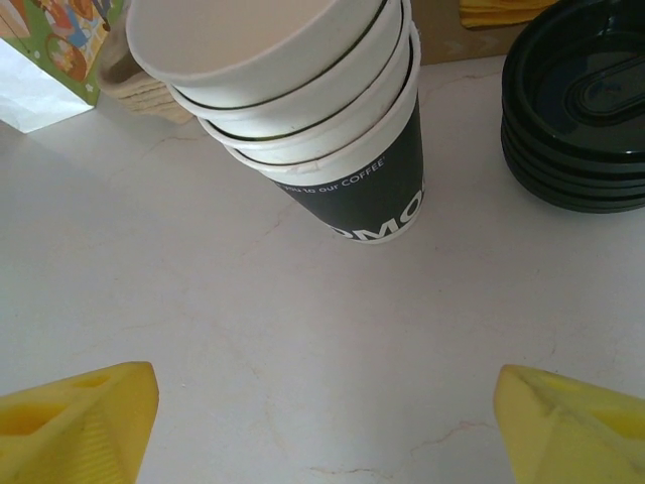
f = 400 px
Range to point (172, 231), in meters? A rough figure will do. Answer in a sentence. The range from the camera to point (172, 231) is 0.31 m.
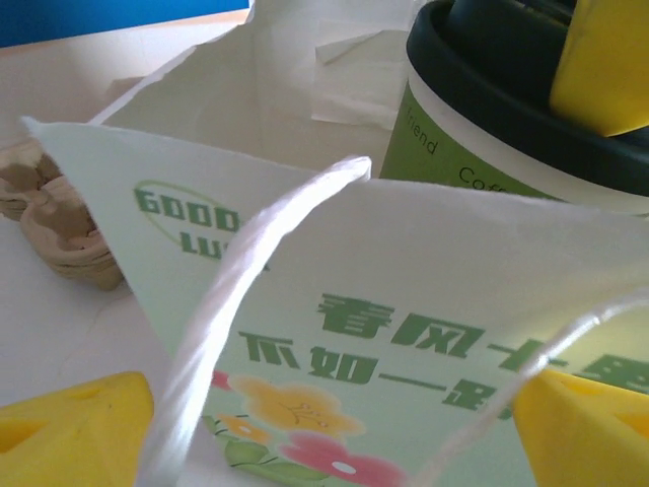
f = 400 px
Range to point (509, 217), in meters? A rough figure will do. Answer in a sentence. The range from the camera to point (509, 217) is 0.07 m.
